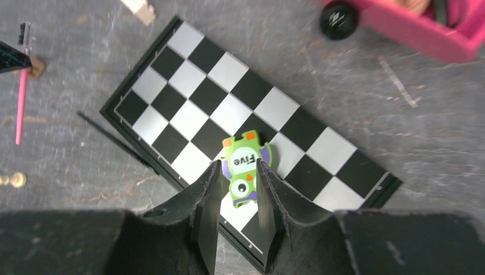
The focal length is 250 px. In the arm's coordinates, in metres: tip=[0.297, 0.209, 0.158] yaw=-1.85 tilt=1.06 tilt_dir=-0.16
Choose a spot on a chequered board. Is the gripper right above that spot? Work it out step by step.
Chequered board: pixel (194, 99)
Spot straight below the gripper: (266, 171)
Error right in the image ≈ -0.078 m
Error up in the image ≈ 0.083 m
Image right, in the arm's axes = (cos(yaw), sin(yaw)) = (cos(-1.85), sin(-1.85)) = (-0.276, -0.961)
Image up, in the arm's axes = (-sin(yaw), cos(yaw)) = (0.961, -0.276)
Move = error right · image right + error up · image up = -0.078 · (-0.276, -0.961) + 0.083 · (0.961, -0.276) = (0.101, 0.052) m
Goal = tip + move = (0.297, 0.209) + (0.101, 0.052) = (0.398, 0.261) m
Distance to move = √(0.101² + 0.052²) = 0.114 m
Lined up (within 0.02 m)? 0.114 ≥ 0.02, so no
